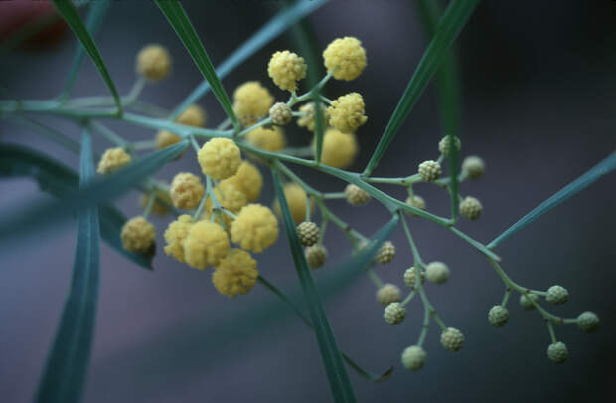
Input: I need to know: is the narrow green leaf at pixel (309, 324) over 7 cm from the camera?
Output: Yep.
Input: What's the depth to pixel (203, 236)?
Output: 8.2 cm.
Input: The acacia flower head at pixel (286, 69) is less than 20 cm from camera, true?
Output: Yep.
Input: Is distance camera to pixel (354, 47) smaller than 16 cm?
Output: Yep.
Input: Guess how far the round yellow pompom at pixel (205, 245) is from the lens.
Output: 8.2 cm.
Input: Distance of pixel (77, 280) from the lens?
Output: 8.4 cm.
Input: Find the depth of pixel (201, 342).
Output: 7.0 cm.
